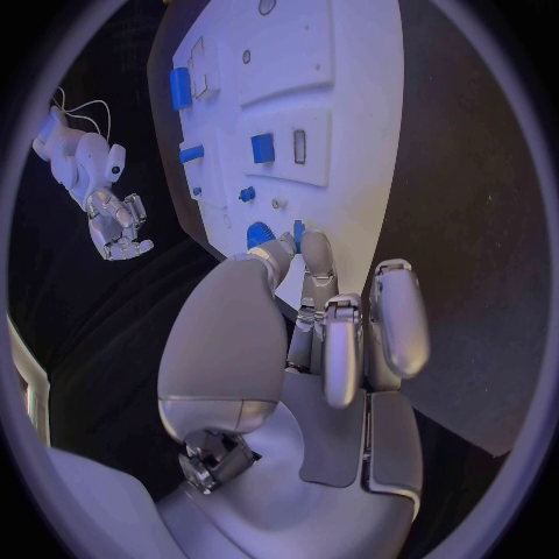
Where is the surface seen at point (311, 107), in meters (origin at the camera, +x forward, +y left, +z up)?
(0.102, -0.024, 0.116)

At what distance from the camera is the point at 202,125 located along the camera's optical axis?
0.191 meters

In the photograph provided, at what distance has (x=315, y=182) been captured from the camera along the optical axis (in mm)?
146

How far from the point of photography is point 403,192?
0.103 meters

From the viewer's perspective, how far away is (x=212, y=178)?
249mm

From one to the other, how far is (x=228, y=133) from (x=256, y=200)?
0.090 m

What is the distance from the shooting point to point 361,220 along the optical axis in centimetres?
14.3

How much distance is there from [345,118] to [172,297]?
3.165 ft

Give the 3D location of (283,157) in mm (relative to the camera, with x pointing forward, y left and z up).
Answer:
(151, -1, 105)

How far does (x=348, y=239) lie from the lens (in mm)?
163

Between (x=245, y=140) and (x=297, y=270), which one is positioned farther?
(x=297, y=270)

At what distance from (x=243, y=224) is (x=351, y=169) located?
21.0 centimetres

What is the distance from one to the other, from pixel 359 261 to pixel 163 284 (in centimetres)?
108.8

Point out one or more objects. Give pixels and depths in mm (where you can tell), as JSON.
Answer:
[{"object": "round blue knob", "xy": [259, 236], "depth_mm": 247}, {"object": "small blue peg", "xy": [299, 231]}]

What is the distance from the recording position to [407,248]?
124mm

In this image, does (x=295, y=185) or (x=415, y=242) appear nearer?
(x=415, y=242)

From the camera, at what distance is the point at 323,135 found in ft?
0.372

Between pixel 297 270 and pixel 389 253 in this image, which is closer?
pixel 389 253
